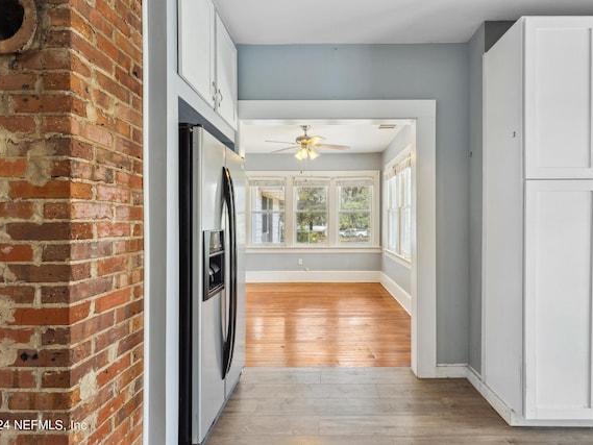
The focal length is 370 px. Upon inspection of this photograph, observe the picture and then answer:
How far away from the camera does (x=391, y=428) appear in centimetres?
219

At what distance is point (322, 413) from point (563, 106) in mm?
2319

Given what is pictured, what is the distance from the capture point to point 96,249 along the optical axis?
1.38 meters

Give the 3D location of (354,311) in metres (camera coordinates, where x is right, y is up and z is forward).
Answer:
(0.78, -1.18, 4.97)

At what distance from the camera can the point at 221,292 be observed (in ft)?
7.27

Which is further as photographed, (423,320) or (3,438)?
(423,320)

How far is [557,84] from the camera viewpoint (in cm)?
208

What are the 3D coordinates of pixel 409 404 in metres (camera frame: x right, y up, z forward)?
(0.75, -1.21, 2.47)

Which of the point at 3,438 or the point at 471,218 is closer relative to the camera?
the point at 3,438

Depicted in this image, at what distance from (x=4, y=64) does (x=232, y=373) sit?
2075 mm

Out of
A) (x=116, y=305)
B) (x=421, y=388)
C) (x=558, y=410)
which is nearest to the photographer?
(x=116, y=305)

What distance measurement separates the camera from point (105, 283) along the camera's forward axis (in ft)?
4.70

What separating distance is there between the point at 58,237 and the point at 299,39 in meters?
2.34

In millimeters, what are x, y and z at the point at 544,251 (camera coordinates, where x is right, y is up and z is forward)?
(1404, -165, 2082)

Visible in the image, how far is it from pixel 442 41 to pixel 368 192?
4.37 m

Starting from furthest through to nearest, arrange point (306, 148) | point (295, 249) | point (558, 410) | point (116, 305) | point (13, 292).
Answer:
1. point (295, 249)
2. point (306, 148)
3. point (558, 410)
4. point (116, 305)
5. point (13, 292)

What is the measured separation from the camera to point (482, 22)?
261 centimetres

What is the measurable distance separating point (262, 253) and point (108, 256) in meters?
5.75

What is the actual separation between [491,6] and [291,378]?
9.72 feet

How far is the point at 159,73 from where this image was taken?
67.8 inches

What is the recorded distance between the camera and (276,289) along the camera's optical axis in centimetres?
649

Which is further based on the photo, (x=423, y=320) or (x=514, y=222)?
(x=423, y=320)

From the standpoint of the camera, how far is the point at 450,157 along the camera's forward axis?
289cm
